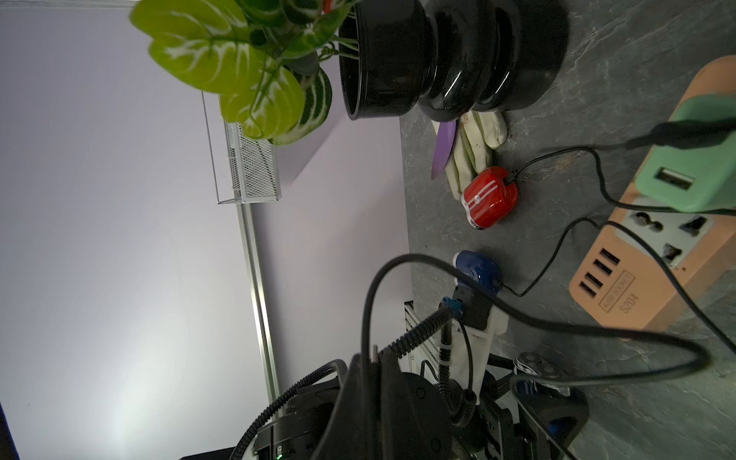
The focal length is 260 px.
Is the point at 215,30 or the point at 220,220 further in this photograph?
the point at 220,220

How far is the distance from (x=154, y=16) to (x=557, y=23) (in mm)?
275

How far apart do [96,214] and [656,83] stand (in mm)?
859

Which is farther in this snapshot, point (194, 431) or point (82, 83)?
point (194, 431)

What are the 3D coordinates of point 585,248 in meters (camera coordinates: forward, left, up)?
(0.223, -0.187, -0.021)

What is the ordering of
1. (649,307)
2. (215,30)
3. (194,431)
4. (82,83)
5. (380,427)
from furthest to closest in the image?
(194,431)
(82,83)
(649,307)
(215,30)
(380,427)

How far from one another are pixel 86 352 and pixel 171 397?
20.6 cm

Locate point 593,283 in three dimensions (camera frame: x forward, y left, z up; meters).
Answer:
(0.192, -0.166, -0.042)

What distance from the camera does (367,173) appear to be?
2.141ft

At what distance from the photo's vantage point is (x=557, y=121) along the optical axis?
0.234 meters

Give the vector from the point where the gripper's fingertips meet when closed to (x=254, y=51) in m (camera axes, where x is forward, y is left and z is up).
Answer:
(0.017, 0.051, 0.120)

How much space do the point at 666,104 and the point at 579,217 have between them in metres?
0.090

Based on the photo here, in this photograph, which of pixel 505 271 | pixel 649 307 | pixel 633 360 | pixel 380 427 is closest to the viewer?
pixel 380 427

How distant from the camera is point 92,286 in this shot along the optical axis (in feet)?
1.850

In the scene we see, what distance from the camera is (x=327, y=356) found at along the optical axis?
70.2 cm

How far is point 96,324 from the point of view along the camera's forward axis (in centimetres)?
57.5

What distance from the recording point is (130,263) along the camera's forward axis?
574 millimetres

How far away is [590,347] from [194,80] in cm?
33.2

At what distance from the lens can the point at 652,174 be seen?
11.5 centimetres

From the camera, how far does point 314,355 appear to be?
0.694 meters

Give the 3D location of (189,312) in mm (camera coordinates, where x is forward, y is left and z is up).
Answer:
(614, 431, -198)

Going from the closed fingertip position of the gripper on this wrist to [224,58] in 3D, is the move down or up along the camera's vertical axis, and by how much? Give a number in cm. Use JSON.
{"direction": "up", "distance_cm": 11.1}

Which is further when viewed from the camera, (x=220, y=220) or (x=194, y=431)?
(x=194, y=431)

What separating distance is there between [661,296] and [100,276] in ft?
2.858

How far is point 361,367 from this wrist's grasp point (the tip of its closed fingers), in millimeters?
16

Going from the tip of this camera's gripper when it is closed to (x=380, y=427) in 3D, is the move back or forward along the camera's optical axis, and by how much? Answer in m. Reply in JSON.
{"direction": "back", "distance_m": 0.027}

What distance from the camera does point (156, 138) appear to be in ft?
1.810
